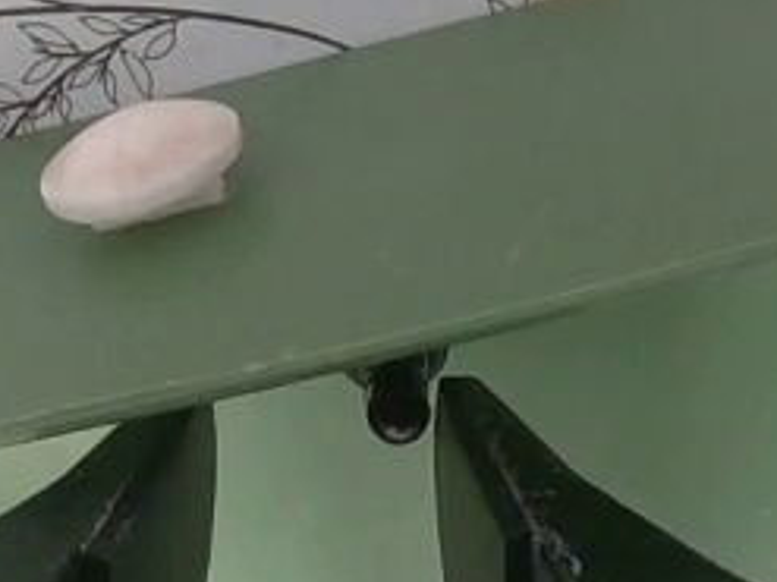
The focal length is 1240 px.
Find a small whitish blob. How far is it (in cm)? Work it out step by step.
Position in the image: (146, 162)
Edges: (42, 188), (244, 138)
Apparent span = sqrt((244 - 42)^2 + (188 - 138)^2) = 208 px
Real span ≈ 2.1 cm
Distance from the camera = focal length * real span / apparent span = 1240 * 2.1 / 208 = 12.5 cm
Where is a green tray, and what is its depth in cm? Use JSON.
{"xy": [633, 162], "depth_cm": 10.9}
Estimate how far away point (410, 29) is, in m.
0.157
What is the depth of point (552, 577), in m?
0.087
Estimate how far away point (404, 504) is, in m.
0.190
